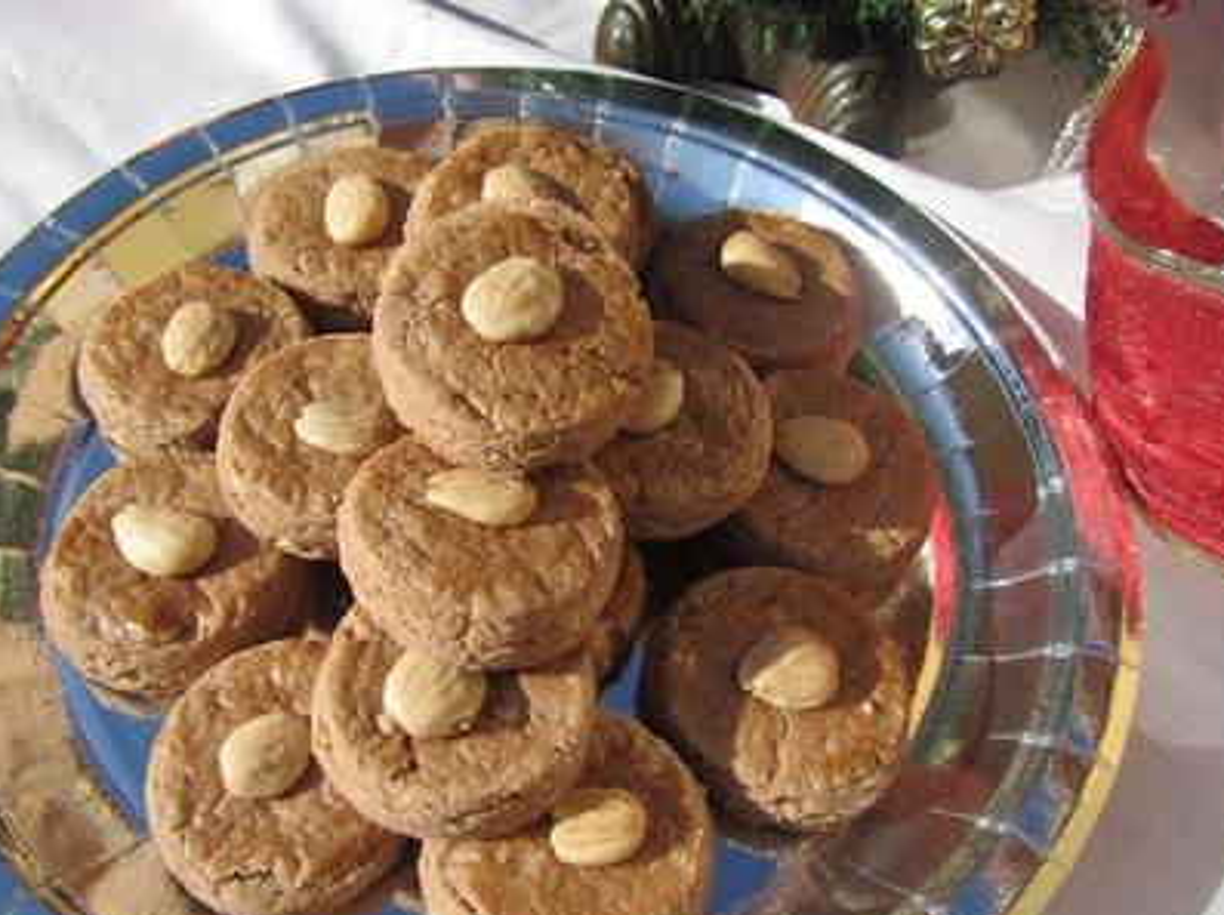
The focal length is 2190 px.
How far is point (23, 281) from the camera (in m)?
0.52
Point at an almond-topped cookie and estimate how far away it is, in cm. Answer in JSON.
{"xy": [581, 876], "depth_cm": 41.5}
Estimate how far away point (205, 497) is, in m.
0.46
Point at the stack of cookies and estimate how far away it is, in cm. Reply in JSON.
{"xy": [491, 549], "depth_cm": 41.9}
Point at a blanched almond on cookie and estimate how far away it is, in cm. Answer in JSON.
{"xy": [482, 497], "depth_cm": 41.9}
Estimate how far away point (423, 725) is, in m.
0.41
